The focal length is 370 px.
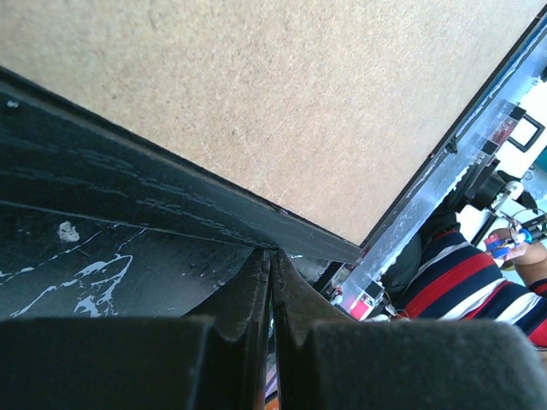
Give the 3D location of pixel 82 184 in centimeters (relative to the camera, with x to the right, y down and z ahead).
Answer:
(-3.4, -0.4, 6.6)

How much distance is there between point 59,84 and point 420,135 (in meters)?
0.222

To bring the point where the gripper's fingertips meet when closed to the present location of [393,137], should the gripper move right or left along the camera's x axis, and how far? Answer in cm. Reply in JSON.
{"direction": "right", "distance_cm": 6.5}

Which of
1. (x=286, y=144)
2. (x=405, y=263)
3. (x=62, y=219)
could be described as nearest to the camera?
(x=62, y=219)

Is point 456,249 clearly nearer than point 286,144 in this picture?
No

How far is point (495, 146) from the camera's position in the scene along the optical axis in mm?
874

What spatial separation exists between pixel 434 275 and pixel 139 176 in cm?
118.0

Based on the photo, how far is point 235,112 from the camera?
0.289ft

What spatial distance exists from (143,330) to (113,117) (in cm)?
4.5

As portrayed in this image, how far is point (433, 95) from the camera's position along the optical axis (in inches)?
8.06

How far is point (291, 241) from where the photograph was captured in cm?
17.2

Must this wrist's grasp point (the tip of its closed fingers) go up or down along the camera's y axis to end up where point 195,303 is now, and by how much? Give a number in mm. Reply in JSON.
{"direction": "down", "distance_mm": 23}

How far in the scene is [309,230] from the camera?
18.1 centimetres

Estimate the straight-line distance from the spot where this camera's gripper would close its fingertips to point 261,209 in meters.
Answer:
0.031

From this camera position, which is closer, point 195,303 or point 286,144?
point 286,144

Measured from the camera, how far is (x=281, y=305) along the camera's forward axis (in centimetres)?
8.6

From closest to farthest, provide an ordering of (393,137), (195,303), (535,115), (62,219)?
(62,219) → (195,303) → (393,137) → (535,115)

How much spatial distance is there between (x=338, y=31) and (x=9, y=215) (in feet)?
0.291

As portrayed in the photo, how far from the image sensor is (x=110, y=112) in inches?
2.50

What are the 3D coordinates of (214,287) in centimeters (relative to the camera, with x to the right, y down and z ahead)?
(-2.6, 3.6, 16.2)

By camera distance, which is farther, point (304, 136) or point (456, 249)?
point (456, 249)

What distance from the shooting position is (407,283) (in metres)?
1.163

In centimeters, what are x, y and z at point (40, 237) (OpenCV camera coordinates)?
(-4.9, 0.7, 7.7)

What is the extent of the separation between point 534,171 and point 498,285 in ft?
5.178

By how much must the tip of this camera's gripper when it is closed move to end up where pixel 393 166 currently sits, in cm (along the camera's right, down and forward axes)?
(7.8, -4.4, 8.5)

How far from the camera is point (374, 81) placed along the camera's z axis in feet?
0.445
